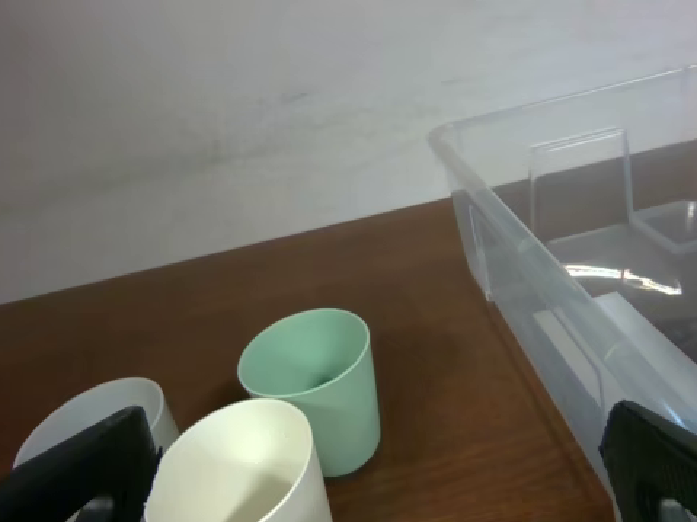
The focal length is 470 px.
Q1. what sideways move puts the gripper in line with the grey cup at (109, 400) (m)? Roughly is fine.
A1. 0.17 metres to the left or so.

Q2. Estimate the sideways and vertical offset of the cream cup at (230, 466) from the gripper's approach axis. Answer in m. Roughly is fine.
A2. It's 0.08 metres to the left and 0.13 metres down in the gripper's frame.

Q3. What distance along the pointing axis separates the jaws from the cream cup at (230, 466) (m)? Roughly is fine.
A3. Roughly 0.11 metres.

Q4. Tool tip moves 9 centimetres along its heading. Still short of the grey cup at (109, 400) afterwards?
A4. Yep

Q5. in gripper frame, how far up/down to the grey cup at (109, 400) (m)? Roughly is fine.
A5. For the arm to point straight at the grey cup at (109, 400), its up/down shift in the tool frame is 0.13 metres down.

